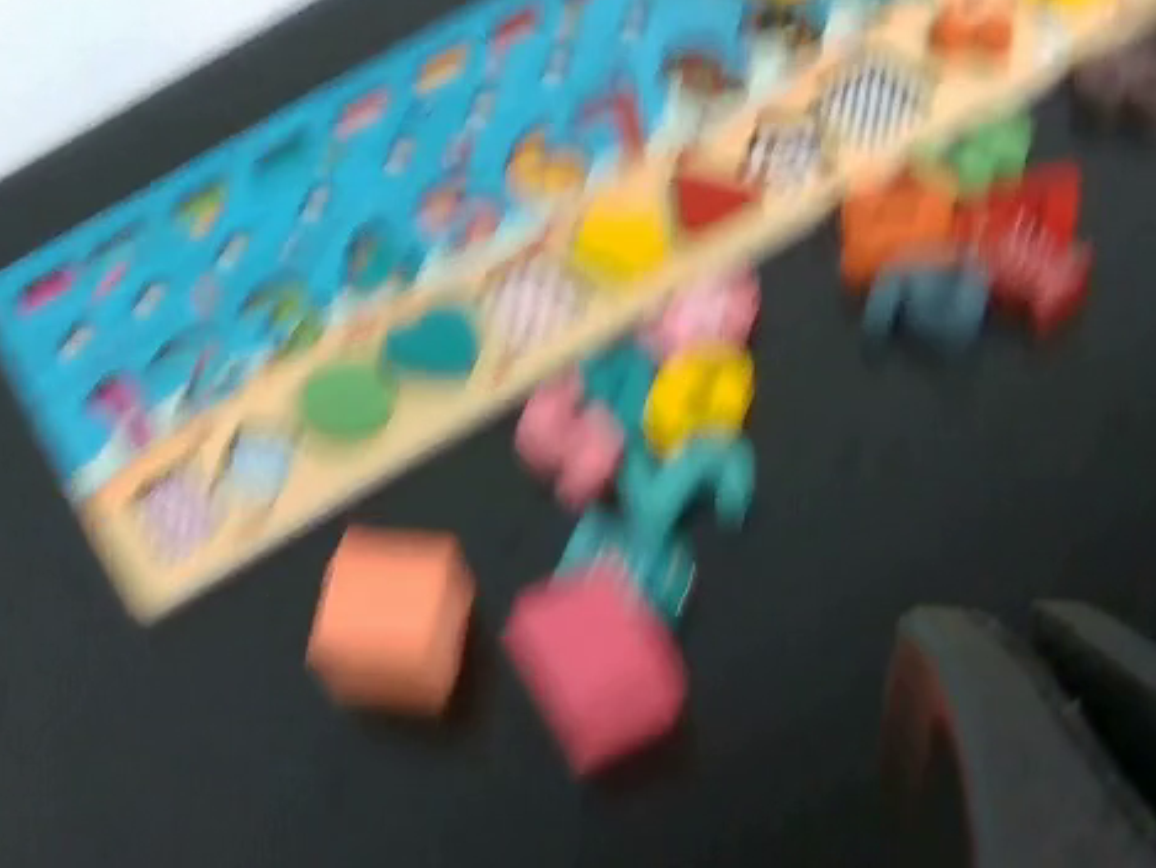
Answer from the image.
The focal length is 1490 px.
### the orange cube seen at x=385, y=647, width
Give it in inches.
1.8 inches

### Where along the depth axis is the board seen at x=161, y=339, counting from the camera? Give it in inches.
22.5 inches

